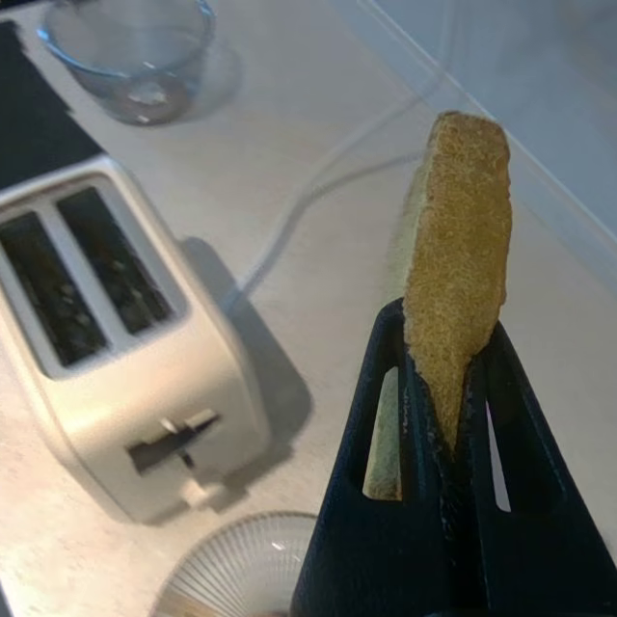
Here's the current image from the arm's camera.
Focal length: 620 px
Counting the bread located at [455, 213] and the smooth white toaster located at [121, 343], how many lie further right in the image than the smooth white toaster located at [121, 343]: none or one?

one

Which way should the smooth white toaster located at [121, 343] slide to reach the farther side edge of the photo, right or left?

right

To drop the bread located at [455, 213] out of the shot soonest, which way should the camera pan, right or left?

left

